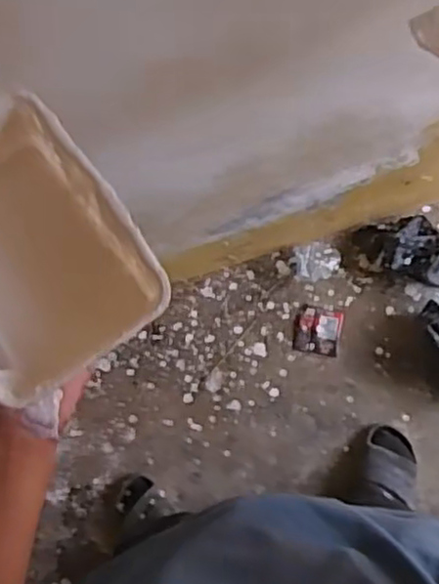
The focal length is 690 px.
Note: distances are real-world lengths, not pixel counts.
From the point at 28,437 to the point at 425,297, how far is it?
1068 millimetres

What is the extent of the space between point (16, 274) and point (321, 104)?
445mm

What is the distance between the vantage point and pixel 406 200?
4.609 feet

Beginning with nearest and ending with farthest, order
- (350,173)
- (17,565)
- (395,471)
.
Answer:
(17,565), (350,173), (395,471)

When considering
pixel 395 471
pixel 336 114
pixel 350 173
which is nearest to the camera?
pixel 336 114

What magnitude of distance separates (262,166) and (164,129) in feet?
0.865

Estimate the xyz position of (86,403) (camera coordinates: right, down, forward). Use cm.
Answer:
(-26.7, 22.5, 137.5)

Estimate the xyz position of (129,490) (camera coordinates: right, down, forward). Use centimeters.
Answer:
(-17.3, 38.3, 131.9)

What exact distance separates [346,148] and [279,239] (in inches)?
15.96

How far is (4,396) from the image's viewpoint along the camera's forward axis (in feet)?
1.277

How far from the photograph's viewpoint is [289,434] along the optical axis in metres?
1.369

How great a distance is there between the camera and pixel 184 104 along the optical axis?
64.2 centimetres

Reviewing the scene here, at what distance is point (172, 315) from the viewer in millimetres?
1433

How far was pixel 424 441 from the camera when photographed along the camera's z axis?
4.485 ft

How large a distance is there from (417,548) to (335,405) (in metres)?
0.861

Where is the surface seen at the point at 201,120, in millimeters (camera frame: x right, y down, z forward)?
(-19, -177, 720)

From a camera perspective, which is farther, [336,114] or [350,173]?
[350,173]

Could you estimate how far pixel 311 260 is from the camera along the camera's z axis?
4.553 feet

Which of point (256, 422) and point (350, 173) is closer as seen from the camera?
point (350, 173)

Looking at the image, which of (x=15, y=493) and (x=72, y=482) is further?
(x=72, y=482)

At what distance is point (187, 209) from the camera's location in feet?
3.247

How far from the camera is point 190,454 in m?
1.363

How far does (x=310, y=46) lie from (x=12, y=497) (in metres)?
0.475
